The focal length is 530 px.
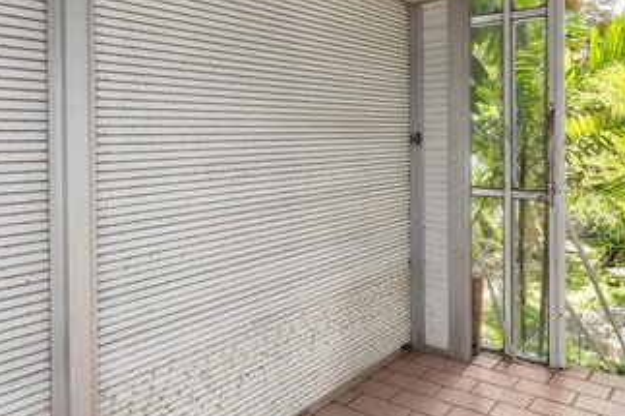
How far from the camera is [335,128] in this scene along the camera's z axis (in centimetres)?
293

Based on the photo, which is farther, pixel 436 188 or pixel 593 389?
pixel 436 188

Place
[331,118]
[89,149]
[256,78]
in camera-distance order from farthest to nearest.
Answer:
[331,118] → [256,78] → [89,149]

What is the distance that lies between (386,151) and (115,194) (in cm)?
182

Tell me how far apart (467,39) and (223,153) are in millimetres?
1823

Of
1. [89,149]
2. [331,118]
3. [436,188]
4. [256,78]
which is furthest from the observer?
[436,188]

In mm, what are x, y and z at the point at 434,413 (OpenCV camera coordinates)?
(658, 1057, 2855)

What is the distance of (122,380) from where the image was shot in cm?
208

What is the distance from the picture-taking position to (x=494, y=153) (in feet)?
10.7

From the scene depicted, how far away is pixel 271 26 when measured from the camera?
249cm

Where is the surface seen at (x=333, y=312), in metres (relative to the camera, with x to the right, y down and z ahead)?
(0.14, 0.56, 3.03)

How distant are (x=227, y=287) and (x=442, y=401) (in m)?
1.41

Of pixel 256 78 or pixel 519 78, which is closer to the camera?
pixel 256 78

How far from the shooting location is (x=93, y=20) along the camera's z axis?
183 cm

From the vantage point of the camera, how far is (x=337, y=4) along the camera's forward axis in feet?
9.40

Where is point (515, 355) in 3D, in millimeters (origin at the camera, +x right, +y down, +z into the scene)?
(1332, 935, 3423)

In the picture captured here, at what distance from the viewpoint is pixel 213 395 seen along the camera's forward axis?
242 centimetres

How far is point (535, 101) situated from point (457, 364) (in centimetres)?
174

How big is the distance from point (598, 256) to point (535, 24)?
493 centimetres

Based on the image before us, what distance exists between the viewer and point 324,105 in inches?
112

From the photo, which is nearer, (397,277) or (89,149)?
(89,149)

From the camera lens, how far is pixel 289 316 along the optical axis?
274 cm

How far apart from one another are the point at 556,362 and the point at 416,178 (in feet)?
4.67
